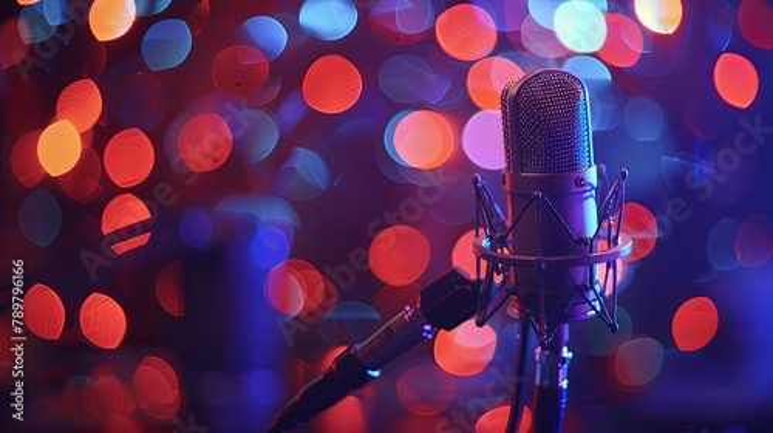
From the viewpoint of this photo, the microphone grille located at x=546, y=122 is 64.1 cm away.
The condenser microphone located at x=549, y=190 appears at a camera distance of 63.9 cm.
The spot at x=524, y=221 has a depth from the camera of 64.5 cm.
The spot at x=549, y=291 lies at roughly 63.7 cm from the camera.
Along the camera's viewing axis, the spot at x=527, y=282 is 64.0 cm out.
